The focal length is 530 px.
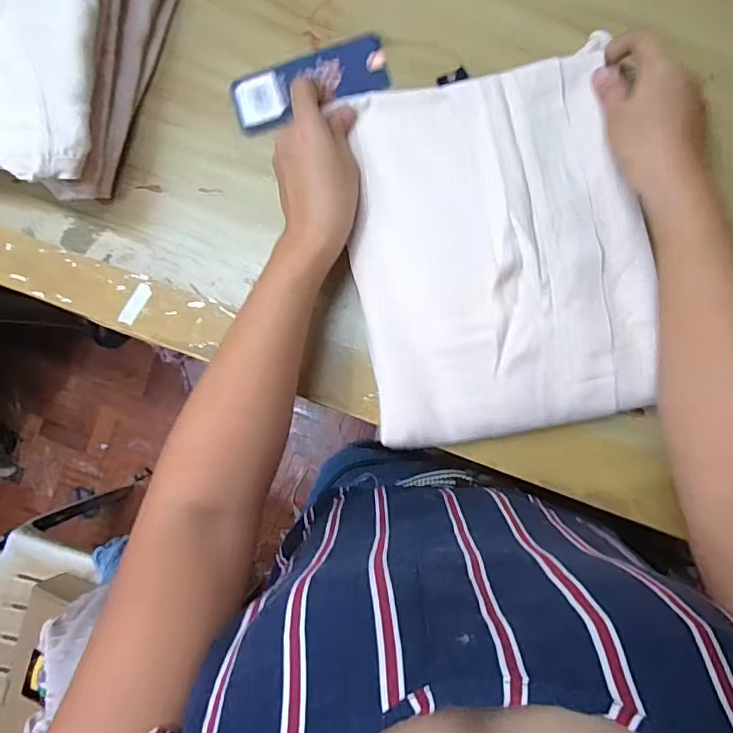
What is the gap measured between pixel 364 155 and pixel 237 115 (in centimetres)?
11.8

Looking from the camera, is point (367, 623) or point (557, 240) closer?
point (367, 623)

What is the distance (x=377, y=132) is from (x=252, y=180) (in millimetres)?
108

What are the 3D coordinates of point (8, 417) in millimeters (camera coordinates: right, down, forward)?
(-901, 130, 1349)

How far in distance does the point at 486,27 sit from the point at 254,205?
22.3cm

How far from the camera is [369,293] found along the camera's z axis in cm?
37.7

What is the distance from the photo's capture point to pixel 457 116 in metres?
0.380

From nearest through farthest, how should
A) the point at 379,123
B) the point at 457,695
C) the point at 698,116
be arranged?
the point at 457,695
the point at 698,116
the point at 379,123

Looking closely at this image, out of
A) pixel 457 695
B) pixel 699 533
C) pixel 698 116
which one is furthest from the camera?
pixel 698 116

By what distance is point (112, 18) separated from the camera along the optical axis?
39.2 cm

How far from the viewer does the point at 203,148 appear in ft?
1.410

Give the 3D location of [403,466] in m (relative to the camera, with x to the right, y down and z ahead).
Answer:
(0.037, 0.100, 0.525)

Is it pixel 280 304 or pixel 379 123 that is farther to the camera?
pixel 379 123

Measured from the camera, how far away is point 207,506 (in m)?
0.296

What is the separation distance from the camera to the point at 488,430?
376 millimetres

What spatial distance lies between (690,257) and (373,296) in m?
0.198

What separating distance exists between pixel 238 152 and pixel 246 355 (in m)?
0.194

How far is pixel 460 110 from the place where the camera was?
38.0cm

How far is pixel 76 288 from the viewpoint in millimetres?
427

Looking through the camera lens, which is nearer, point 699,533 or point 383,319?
point 699,533

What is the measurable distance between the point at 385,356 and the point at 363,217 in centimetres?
10.0

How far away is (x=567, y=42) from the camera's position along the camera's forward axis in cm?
40.1

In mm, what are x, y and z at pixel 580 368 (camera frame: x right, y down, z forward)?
(145, 1, 359)
